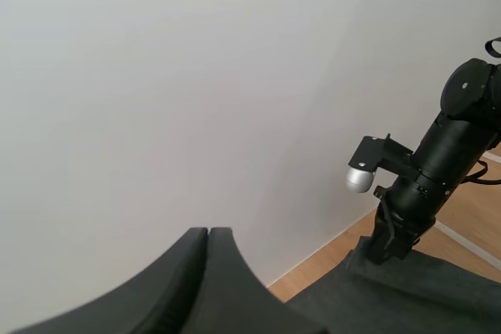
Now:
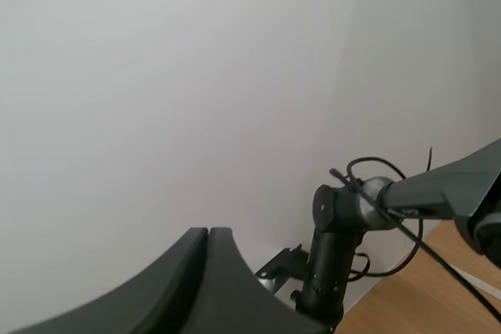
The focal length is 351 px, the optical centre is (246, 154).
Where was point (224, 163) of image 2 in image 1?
[218, 70]
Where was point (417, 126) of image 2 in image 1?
[432, 65]
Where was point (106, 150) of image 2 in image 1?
[63, 22]
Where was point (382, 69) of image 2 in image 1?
out of view
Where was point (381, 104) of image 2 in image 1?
[404, 31]
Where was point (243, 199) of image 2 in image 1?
[233, 118]
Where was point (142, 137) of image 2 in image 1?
[116, 14]
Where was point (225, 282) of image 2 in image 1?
on the gripper
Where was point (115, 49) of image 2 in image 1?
out of view
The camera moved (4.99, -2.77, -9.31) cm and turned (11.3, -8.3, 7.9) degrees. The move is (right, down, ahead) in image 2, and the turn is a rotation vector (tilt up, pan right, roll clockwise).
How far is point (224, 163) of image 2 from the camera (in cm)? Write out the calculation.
Same point in image 1: (218, 70)
Lens distortion: small
Corrected for the turn = (218, 70) rotated by (-11.3, 8.3, -7.9) degrees = (263, 142)
Disparity in x = 263 - 224 = 39 px
Pixels from centre = 263 - 246 = 17 px
Depth = (focal length · move right - pixels from centre · move ahead) / disparity = (351 · 4.99 - 17 · (-9.31)) / 39 = (1751.49 - (-158.27)) / 39 = 1909.76 / 39 = 49.0 cm
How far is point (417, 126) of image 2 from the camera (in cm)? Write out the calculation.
Same point in image 1: (432, 65)
Lens distortion: small
Corrected for the turn = (432, 65) rotated by (-11.3, 8.3, -7.9) degrees = (483, 102)
Disparity in x = 483 - 417 = 66 px
Pixels from centre = 483 - 246 = 237 px
Depth = (focal length · move right - pixels from centre · move ahead) / disparity = (351 · 4.99 - 237 · (-9.31)) / 66 = (1751.49 - (-2206.47)) / 66 = 3957.96 / 66 = 60.0 cm
